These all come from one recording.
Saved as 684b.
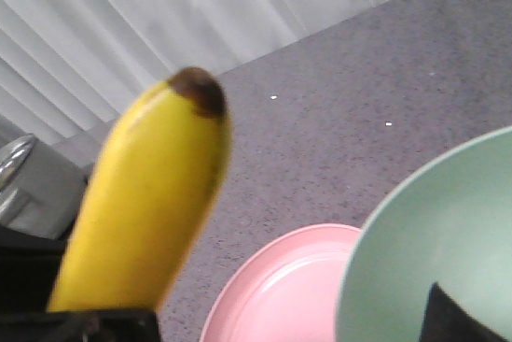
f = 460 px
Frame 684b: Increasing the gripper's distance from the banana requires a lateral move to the right.
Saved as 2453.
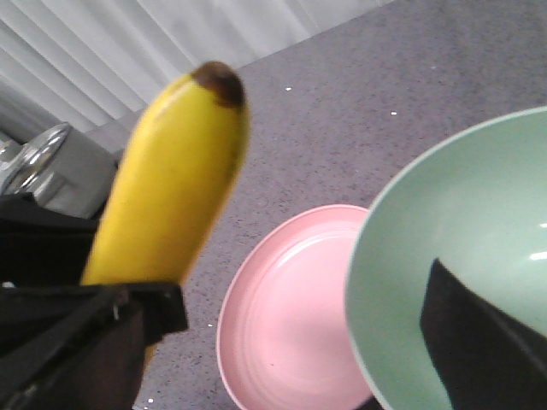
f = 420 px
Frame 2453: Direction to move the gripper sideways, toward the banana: left.
